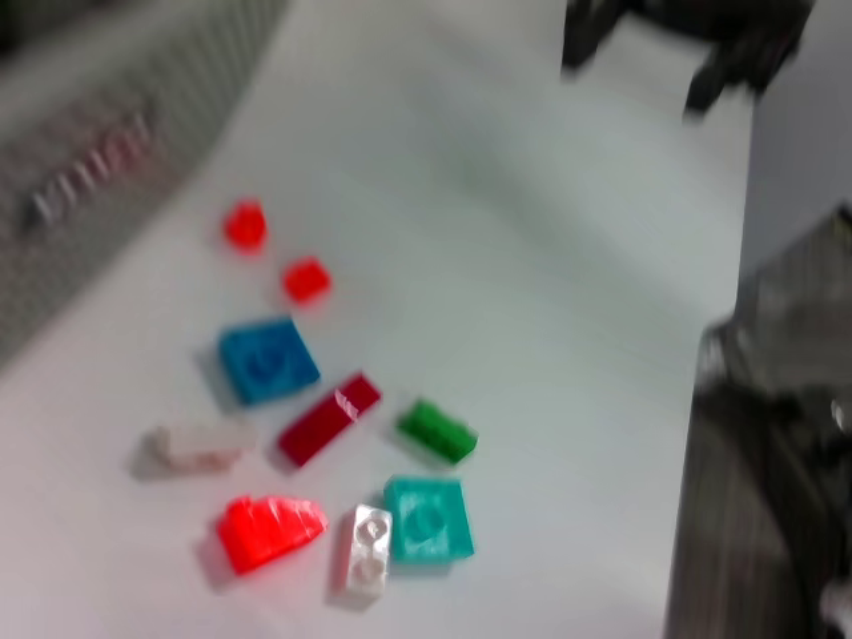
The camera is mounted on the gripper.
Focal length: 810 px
- What's the actual width across the small white block seen at (x=214, y=446) (cm)?
= 1.6
- Would the blue block seen at (x=268, y=362) go between two walls 7 cm apart? Return a boolean.
= true
- Any idea how wide the small green block seen at (x=427, y=425) is (cm)?
= 1.5
- please estimate depth for the blue block seen at (x=268, y=362)
(in cm)
= 32.8
- Sanity check: how long is the small white block seen at (x=214, y=446) really (cm)?
= 3.4
